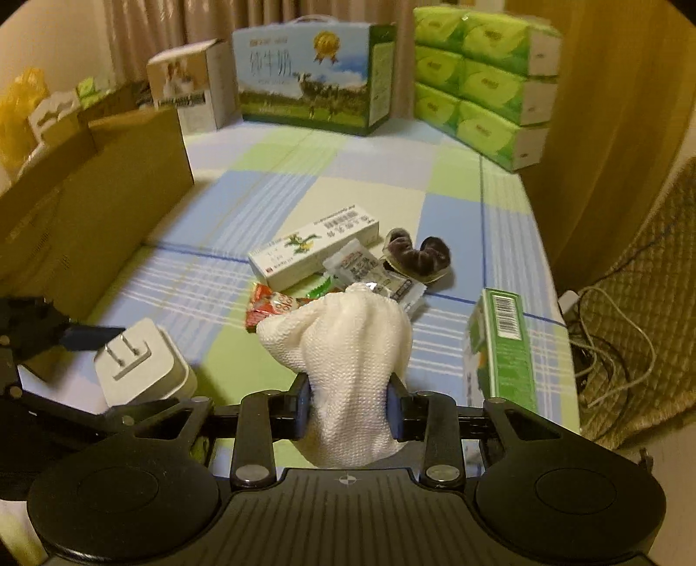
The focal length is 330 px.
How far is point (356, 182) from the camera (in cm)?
41.3
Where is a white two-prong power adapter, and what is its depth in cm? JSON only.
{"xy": [141, 366], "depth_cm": 17.0}
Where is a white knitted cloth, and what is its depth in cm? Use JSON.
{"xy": [349, 341], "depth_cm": 12.4}
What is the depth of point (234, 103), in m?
0.57
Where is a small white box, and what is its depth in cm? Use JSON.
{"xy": [291, 258], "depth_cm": 28.4}
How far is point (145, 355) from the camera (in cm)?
17.2
